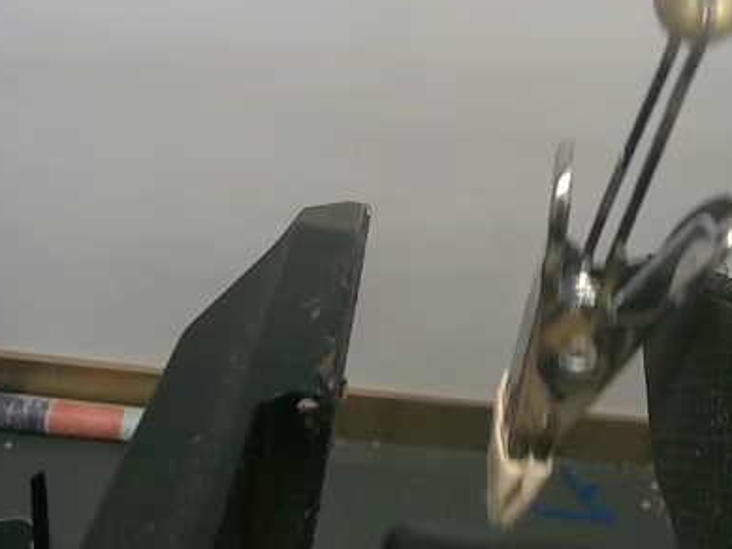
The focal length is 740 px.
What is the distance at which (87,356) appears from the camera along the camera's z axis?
0.903 m

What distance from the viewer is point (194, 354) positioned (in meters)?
0.071

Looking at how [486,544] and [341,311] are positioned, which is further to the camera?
[341,311]

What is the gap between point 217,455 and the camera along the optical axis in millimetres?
60

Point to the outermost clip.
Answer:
(578, 331)

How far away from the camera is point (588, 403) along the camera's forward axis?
110 mm

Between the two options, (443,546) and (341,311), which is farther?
(341,311)

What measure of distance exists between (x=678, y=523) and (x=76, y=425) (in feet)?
2.651

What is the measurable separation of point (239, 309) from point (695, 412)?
5.1 centimetres

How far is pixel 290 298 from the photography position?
7.5 centimetres

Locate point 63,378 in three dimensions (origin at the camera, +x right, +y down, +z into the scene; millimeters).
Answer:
(-334, 115, 876)

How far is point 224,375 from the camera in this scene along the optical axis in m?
0.067

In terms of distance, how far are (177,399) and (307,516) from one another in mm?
17

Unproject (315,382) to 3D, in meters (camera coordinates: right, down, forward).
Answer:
(-0.004, 0.009, 0.066)

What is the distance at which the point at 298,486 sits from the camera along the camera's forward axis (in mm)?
71

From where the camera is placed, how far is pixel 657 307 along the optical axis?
3.48 inches
